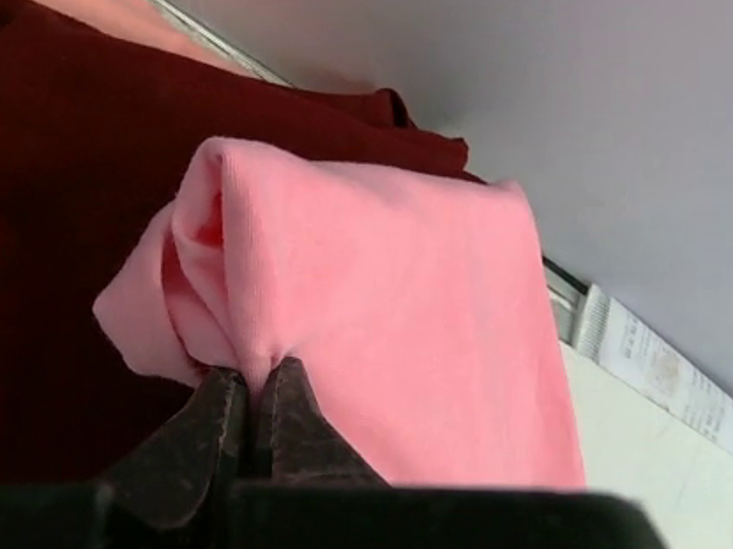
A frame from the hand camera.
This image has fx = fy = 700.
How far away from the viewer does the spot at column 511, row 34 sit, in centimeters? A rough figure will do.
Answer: 28
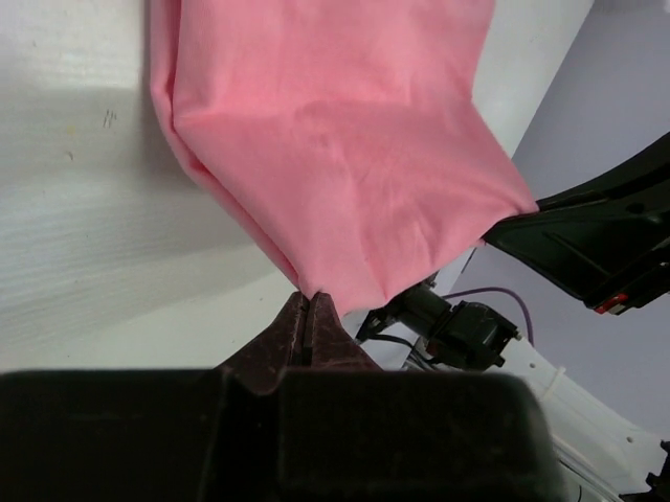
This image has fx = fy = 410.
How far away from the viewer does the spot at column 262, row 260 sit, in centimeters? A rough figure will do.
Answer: 28
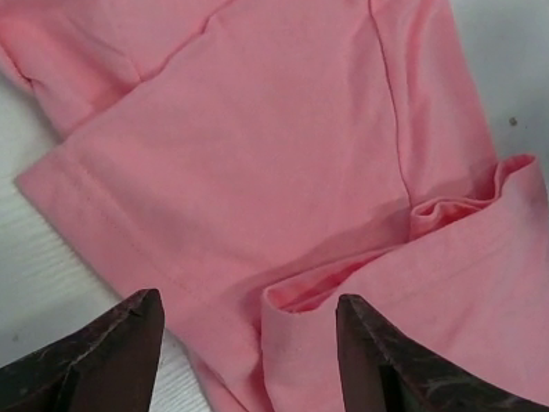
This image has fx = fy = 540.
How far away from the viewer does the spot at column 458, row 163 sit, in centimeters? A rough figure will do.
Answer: 29
